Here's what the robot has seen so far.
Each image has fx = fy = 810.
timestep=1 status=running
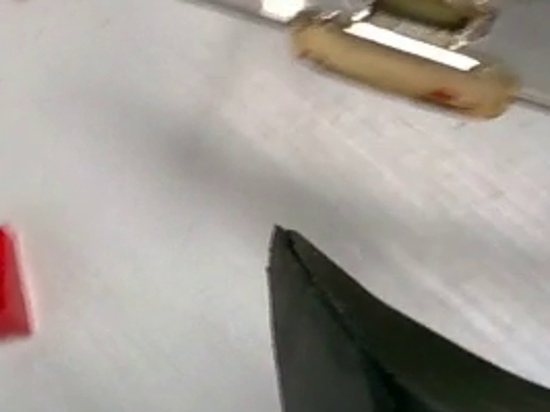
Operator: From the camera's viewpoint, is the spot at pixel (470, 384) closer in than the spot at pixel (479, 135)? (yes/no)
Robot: yes
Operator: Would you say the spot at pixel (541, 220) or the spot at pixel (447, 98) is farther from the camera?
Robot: spot at pixel (541, 220)
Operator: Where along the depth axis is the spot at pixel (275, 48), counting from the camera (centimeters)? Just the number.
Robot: 27.0
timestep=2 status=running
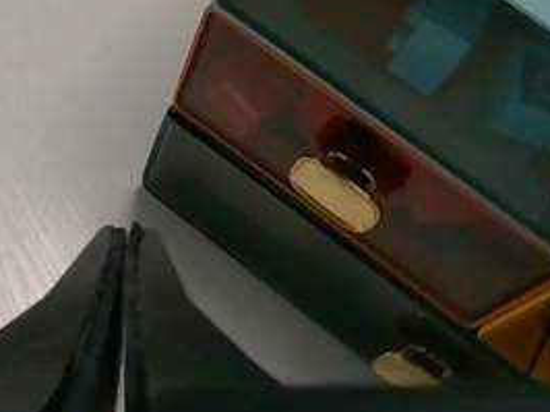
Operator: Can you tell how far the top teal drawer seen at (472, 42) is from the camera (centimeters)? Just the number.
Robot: 25.4
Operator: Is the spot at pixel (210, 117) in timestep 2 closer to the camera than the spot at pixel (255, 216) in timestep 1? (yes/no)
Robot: no
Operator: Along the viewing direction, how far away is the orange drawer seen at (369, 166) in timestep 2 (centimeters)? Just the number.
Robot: 32.3
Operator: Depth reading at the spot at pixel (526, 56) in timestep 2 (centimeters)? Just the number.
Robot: 24.8
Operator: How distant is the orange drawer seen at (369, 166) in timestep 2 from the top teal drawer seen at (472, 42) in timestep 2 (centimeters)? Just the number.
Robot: 8.1
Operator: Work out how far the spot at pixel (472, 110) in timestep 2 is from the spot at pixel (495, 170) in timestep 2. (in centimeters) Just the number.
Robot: 2.6
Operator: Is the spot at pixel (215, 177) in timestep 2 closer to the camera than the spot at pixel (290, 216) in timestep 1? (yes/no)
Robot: no
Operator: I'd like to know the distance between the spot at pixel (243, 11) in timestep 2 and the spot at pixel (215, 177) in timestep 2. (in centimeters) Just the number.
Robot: 10.5
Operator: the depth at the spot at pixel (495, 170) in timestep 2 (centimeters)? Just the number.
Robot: 28.9
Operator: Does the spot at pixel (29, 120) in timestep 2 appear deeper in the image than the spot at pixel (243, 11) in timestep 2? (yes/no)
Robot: yes
